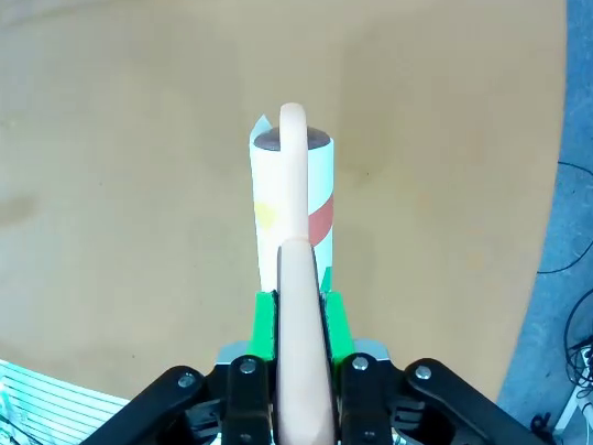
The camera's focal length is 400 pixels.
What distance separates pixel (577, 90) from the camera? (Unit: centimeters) 92.6
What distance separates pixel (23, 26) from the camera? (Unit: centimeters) 36.1
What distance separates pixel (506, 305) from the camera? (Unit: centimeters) 35.6
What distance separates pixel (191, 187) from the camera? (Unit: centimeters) 37.8
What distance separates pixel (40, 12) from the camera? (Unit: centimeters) 35.5
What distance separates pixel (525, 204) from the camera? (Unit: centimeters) 33.1
